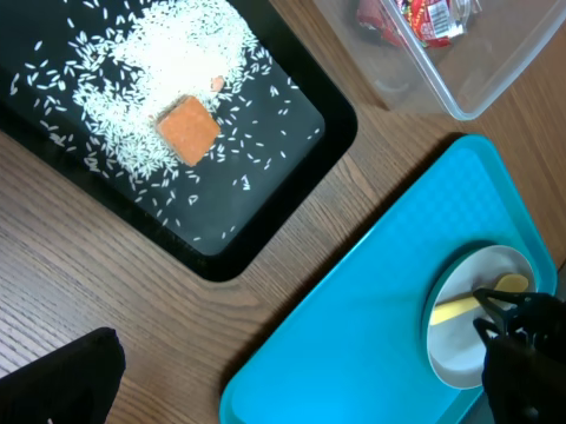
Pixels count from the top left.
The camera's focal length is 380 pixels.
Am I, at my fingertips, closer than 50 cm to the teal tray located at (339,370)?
Yes
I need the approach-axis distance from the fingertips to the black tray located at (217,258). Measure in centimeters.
21.2 cm
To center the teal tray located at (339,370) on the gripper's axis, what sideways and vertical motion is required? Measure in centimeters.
3.8 cm to the right, 26.4 cm down
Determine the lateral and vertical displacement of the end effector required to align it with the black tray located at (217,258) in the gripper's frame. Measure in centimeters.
7.6 cm to the left, 11.0 cm down
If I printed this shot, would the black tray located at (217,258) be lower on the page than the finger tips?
No
